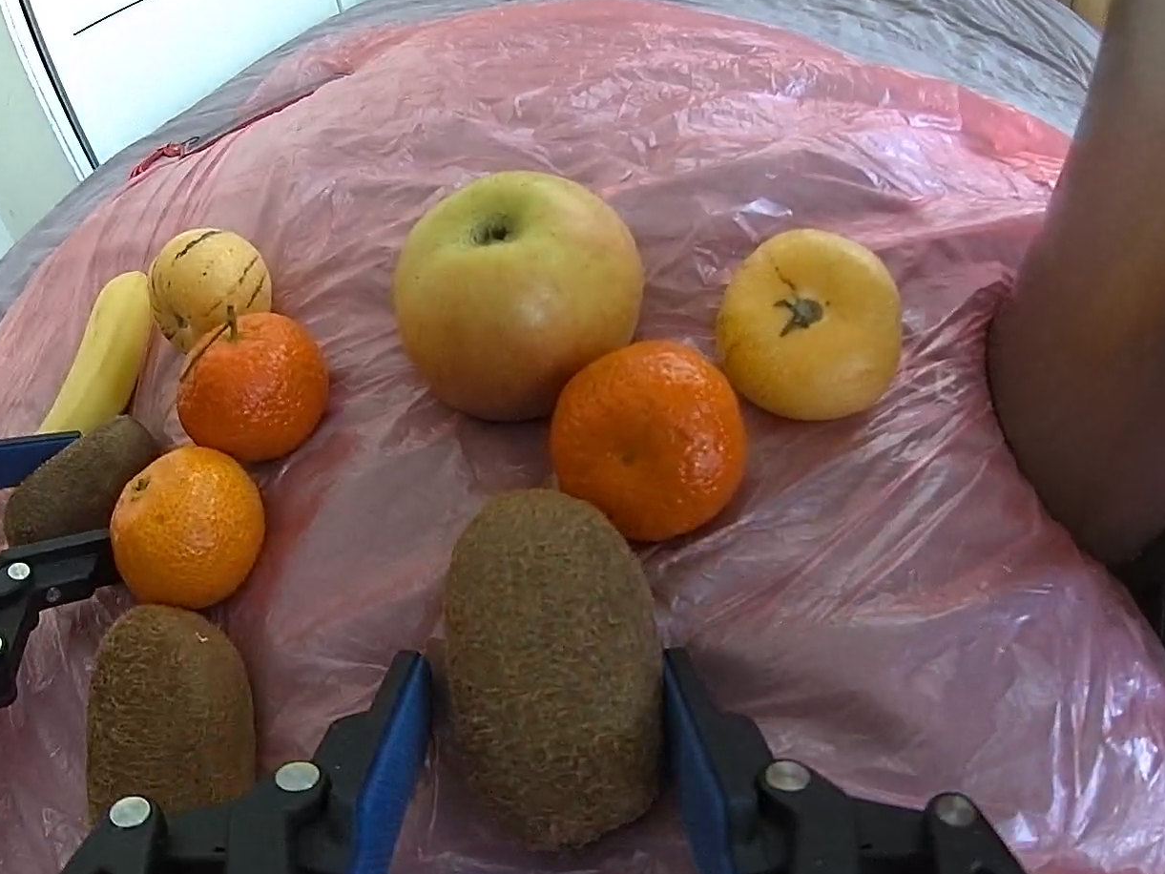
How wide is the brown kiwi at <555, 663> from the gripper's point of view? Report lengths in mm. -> About 39 mm, judging by the image.
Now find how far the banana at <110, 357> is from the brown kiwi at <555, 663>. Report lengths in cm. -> Estimated: 21.6 cm.
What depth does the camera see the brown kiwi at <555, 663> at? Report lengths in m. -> The brown kiwi at <555, 663> sits about 0.098 m away.
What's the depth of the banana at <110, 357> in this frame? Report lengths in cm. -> Looks like 18.6 cm.
